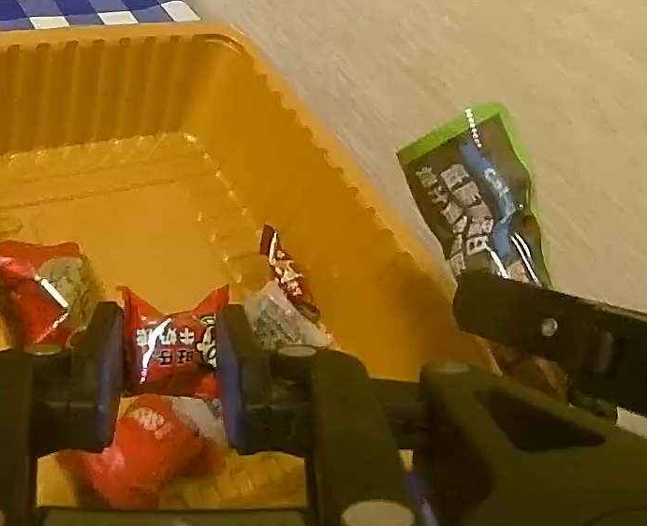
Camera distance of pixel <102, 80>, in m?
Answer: Approx. 0.363m
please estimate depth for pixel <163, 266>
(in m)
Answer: Approx. 0.358m
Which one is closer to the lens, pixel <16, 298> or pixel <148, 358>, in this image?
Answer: Pixel <148, 358>
